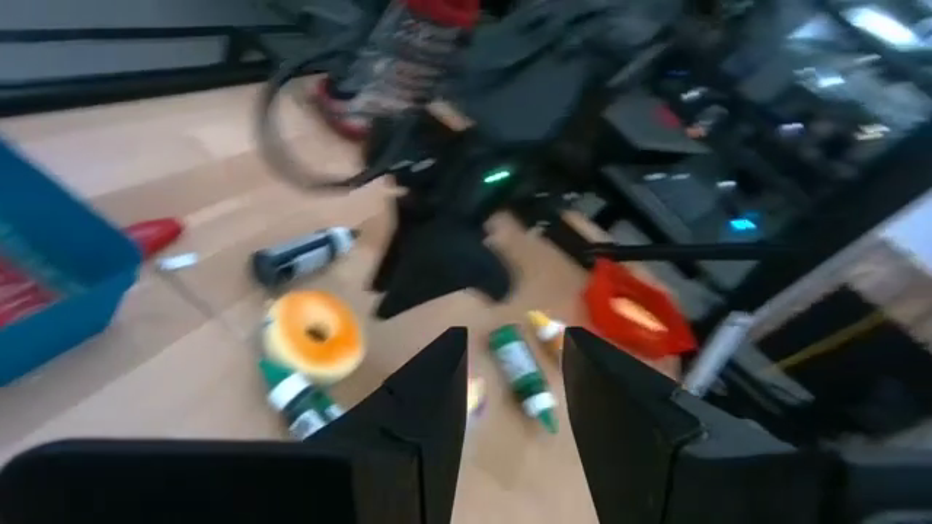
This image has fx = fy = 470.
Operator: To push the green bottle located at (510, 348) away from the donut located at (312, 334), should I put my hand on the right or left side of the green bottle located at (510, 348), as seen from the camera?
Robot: left
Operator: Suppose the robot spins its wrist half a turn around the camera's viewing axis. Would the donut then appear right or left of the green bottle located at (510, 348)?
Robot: right
